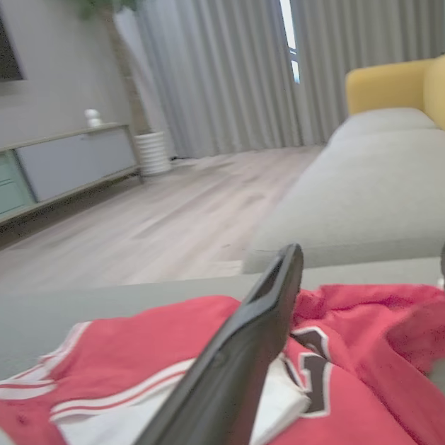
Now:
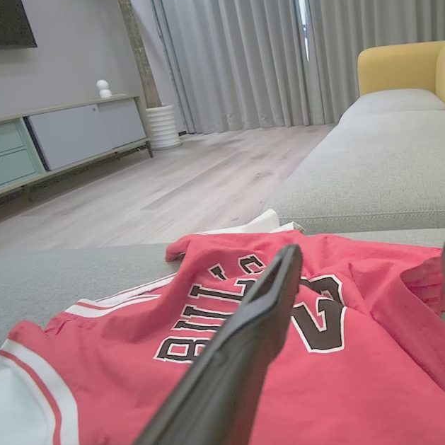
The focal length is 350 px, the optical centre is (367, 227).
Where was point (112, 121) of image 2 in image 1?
[101, 149]
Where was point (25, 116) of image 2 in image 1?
[14, 148]
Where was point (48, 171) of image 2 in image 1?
[37, 203]
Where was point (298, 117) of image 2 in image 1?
[289, 139]
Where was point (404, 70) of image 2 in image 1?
[392, 89]
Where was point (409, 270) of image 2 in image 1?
[396, 323]
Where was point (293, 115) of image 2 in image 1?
[284, 137]
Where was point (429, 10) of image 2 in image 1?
[415, 30]
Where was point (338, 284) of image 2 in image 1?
[323, 338]
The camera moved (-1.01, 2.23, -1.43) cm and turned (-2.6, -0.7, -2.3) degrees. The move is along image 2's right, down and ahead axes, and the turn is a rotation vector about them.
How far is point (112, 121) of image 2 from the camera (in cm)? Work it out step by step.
Match in image 1: (101, 149)
Lens distortion: too large to triangulate
Depth by eye ≈ 238.1 cm
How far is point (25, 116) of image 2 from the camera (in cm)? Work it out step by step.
Match in image 1: (14, 148)
Lens distortion: too large to triangulate
Depth by eye ≈ 180.5 cm
